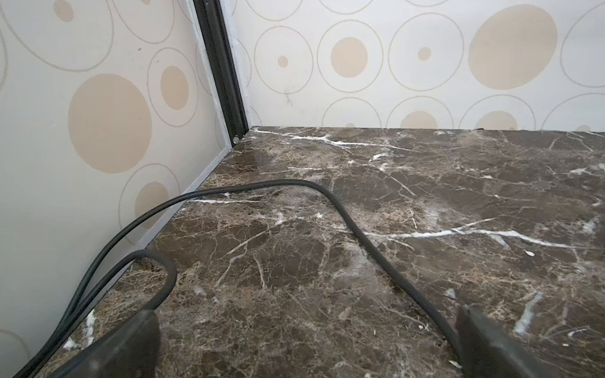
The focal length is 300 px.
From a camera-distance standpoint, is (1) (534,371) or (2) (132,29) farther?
(2) (132,29)

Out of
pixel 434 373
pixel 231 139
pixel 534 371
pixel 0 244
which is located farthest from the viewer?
pixel 231 139

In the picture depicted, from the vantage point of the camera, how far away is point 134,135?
0.362 m

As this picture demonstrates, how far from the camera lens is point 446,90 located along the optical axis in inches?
17.35

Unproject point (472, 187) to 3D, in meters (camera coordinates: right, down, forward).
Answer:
(0.189, -0.002, 0.327)

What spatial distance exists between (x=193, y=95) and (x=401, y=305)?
398 mm

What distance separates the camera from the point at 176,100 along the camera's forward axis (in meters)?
0.422

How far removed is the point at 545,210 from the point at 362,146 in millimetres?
218

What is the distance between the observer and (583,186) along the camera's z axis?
30.6 cm

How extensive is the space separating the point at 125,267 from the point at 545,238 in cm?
39.3

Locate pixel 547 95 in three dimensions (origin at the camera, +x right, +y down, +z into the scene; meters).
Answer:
(0.353, -0.126, 0.407)

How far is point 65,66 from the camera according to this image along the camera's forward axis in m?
0.279

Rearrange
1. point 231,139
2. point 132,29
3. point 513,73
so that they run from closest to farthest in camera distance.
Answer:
point 132,29 → point 513,73 → point 231,139

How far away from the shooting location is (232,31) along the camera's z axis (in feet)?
1.557

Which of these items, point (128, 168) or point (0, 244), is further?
point (128, 168)

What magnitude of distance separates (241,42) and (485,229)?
43.4cm

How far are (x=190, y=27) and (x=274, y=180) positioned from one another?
0.266 metres

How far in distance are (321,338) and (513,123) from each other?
42.2 cm

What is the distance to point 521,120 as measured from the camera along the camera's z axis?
16.99 inches

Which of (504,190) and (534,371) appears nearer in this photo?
(534,371)

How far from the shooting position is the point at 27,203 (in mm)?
266

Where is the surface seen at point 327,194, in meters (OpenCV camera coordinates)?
(0.029, 0.004, 0.338)

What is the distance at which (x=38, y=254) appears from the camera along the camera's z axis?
0.913 feet
